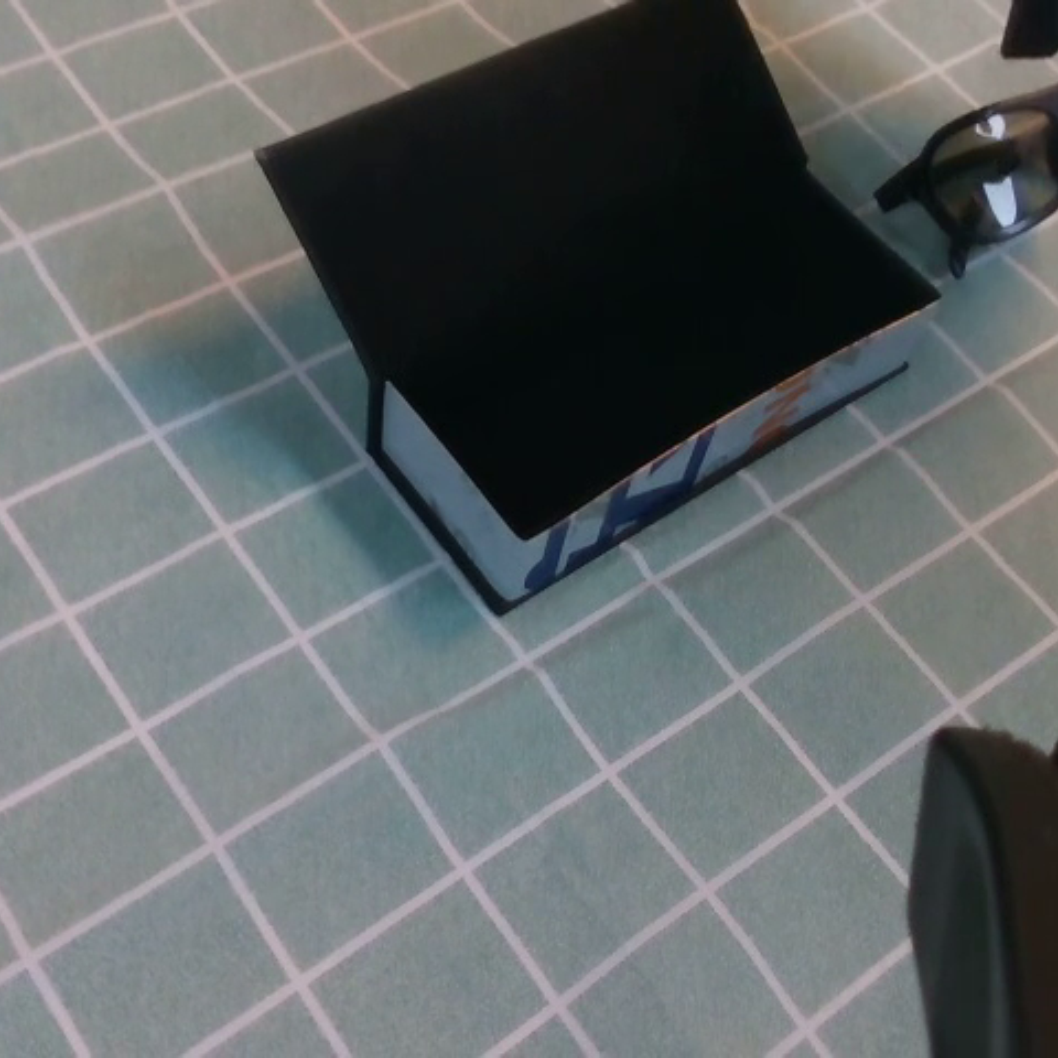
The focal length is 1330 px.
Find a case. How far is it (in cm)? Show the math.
Pixel: (600, 289)
Endpoints: (466, 69), (718, 481)
Size in pixels = √((718 - 466)² + (481 - 69)²) = 483 px
Actual size ≈ 13.0 cm
Distance = focal length × actual size / size in pixels = 1330 × 13.0 / 483 = 35.8 cm
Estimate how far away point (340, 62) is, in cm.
44.9
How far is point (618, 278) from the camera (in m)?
0.371
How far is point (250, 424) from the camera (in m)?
0.375
